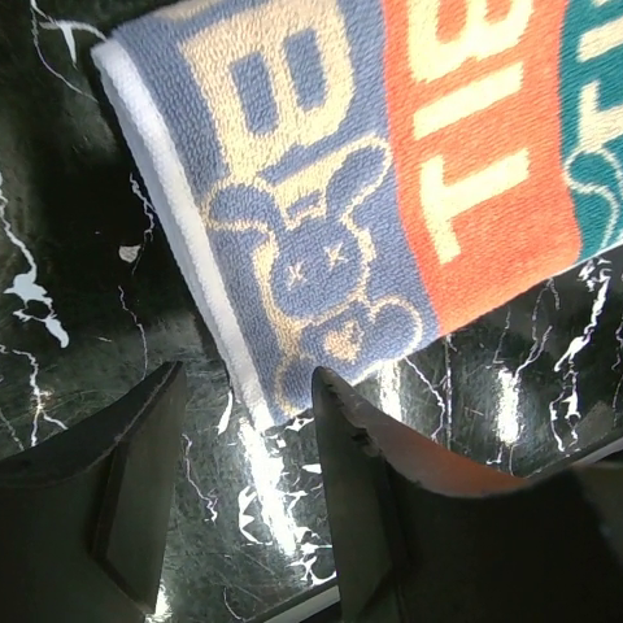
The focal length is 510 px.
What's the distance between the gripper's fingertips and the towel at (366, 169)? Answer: 2.8 in.
